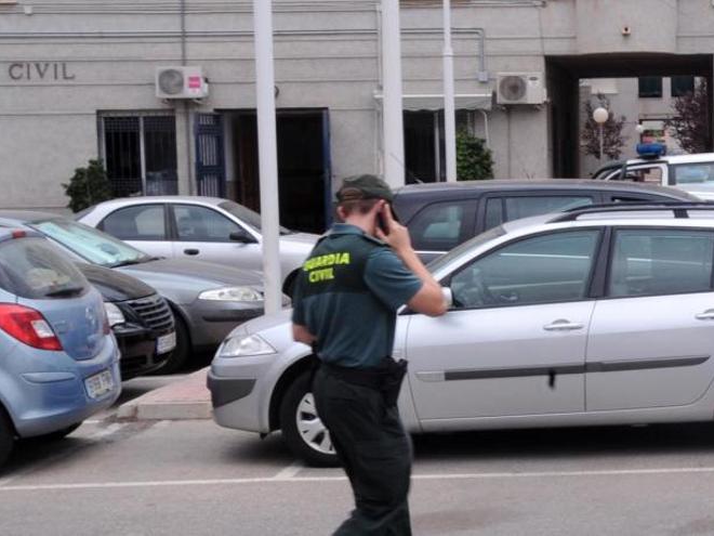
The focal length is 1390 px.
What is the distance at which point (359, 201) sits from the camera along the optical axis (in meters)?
5.50

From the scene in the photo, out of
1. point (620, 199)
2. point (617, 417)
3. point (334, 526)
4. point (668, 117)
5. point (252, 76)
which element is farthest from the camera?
point (668, 117)

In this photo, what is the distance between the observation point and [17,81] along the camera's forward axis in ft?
77.2

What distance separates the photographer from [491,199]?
439 inches

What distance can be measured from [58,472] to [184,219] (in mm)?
7020

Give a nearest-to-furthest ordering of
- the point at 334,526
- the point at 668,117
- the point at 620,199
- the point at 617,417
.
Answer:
the point at 334,526 → the point at 617,417 → the point at 620,199 → the point at 668,117

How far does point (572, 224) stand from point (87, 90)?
16315mm

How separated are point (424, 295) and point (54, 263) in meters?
4.47

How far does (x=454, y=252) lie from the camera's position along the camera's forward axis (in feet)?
29.2

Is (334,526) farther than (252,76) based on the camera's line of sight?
No

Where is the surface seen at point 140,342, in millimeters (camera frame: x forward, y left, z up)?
(11137, 1740, -599)

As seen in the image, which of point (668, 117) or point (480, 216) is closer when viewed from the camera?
point (480, 216)

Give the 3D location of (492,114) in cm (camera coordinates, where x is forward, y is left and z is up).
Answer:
(2361, -231, 261)

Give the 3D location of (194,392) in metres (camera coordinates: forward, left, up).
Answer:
(10.75, 1.26, -0.96)

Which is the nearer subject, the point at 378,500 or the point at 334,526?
the point at 378,500

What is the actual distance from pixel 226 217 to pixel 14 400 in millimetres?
7312

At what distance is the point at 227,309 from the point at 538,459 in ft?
15.2

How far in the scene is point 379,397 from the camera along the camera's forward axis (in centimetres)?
539

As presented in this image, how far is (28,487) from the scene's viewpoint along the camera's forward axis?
330 inches

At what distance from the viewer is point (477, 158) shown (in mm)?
22911

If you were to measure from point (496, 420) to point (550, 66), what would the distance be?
16821 millimetres

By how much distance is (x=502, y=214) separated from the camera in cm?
1113

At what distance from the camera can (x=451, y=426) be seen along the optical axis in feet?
27.5
